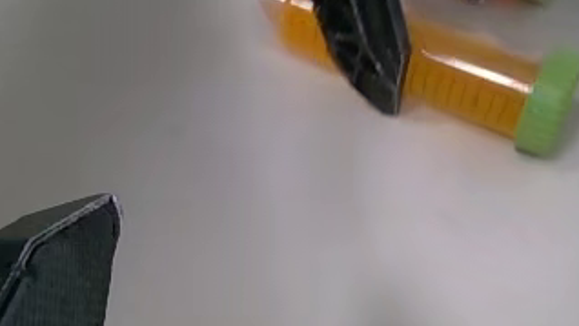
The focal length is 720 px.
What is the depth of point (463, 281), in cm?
19.5
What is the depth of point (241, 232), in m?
0.20
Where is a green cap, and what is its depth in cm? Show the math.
Position in the image: (550, 102)
Endpoints: (529, 152), (570, 50)
Size in pixels = √((570 - 529)² + (152 - 50)²) = 110 px
True size ≈ 3.4 cm
Distance from the camera = focal length · true size / size in pixels = 720 · 3.4 / 110 = 22.3 cm
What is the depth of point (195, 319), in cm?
18.3
